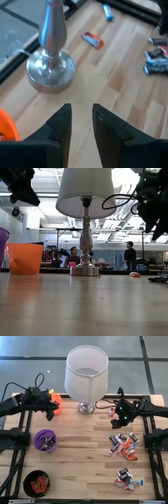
How far does the single orange-red sweet at pixel (93,40) lie from the point of view of this shot?
50.7 cm

quick check: the point at (14,14) or the point at (119,102) closer to cam?
the point at (119,102)

What's the depth of the point at (20,7) in this frame?
195.2 cm

How far into the scene is the point at (114,143), counting from the camera?
6.7 cm

how much deeper in the frame is the point at (158,38) than the point at (83,96)
18.0 cm

Less than 90 cm from the camera: is that where the point at (52,75) is?
yes

Any idea how far the point at (52,75) is from the single orange-red sweet at pixel (93,40)?
21.4 cm

